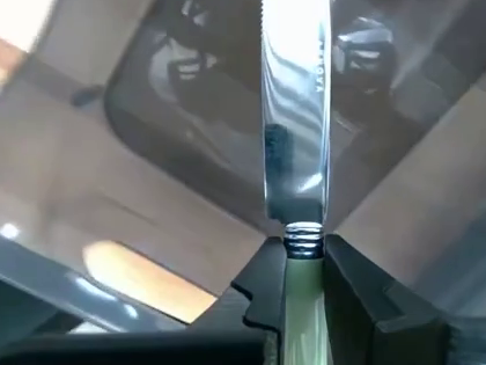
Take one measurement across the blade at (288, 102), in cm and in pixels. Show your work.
Actual size ≈ 1.7 cm
Endpoints: (263, 102), (329, 102)
Size in the image = 329 - 263 = 66 px
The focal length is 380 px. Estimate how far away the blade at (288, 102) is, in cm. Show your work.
Depth = focal length × actual size / size in the image = 380 × 1.7 / 66 = 9.8 cm
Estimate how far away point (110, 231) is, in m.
0.186
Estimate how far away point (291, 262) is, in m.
0.099
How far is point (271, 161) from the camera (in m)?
0.101
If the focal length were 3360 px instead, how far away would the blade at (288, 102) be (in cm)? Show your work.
Depth = focal length × actual size / size in the image = 3360 × 1.7 / 66 = 86.5 cm
